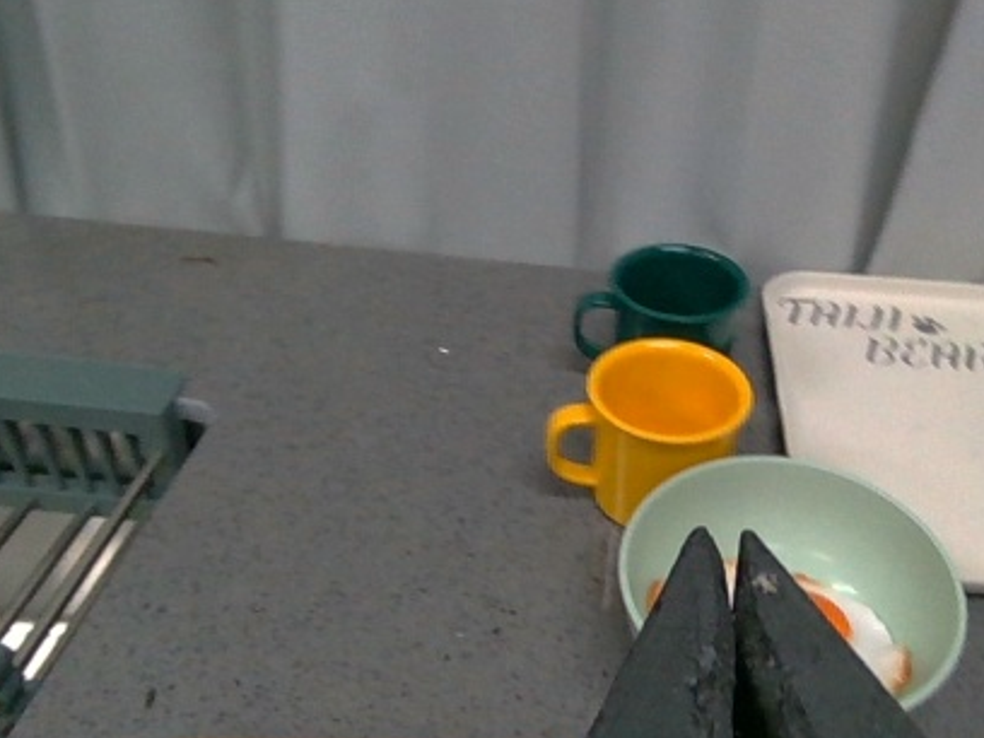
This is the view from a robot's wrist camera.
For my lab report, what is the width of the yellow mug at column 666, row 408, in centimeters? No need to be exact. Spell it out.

nine centimetres

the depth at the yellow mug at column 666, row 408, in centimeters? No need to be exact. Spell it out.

forty-eight centimetres

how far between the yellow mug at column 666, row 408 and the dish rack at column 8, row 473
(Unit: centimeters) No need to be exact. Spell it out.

thirty-nine centimetres

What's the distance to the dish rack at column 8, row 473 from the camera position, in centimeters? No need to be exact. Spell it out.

fifty-five centimetres

